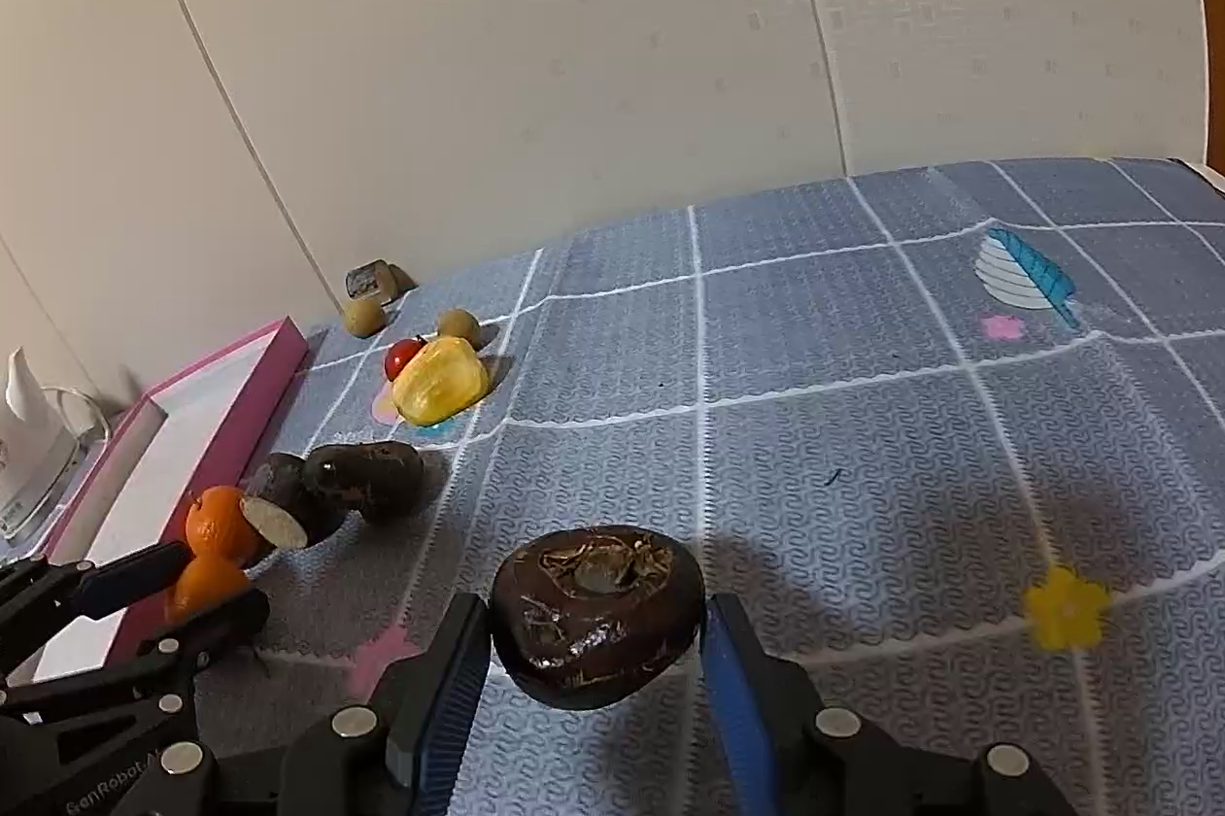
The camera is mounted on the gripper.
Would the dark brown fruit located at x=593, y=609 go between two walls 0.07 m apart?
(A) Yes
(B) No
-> (A)
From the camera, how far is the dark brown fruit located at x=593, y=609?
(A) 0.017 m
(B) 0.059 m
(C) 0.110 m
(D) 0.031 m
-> (C)
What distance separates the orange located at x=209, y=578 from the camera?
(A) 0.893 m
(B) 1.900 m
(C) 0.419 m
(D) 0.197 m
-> (D)
